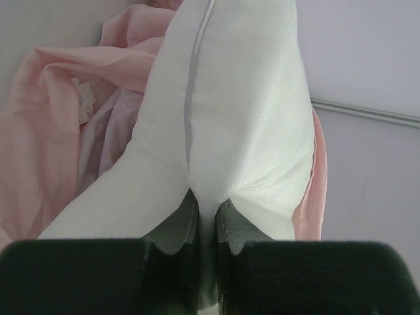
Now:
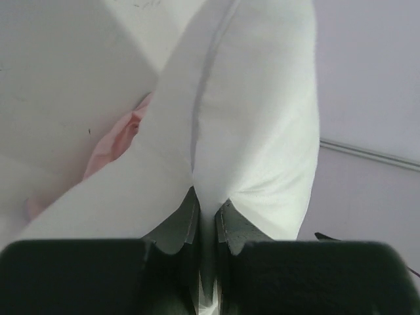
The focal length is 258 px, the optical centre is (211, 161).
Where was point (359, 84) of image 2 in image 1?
[375, 39]
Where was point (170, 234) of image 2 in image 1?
on the gripper
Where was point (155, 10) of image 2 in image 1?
out of view
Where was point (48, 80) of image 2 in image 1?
out of view
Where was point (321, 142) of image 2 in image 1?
[332, 106]
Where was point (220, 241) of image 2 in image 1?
on the gripper
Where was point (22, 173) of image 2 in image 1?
out of view
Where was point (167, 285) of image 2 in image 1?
on the gripper
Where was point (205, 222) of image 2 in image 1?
on the gripper
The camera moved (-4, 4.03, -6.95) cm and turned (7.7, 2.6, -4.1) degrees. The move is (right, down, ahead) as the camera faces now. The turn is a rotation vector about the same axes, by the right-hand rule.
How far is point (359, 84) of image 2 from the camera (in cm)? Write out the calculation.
Same point in image 1: (375, 39)
Lens distortion: small
Corrected for the turn = (375, 39) rotated by (-7.7, -2.6, 4.1) degrees = (358, 92)
Disparity in y = 92 - 84 = 8 px, too small to triangulate
Depth by eye: about 68.4 cm
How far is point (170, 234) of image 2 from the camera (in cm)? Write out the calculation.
Same point in image 1: it moves with the camera, so can't triangulate
Depth by eye: about 8.0 cm
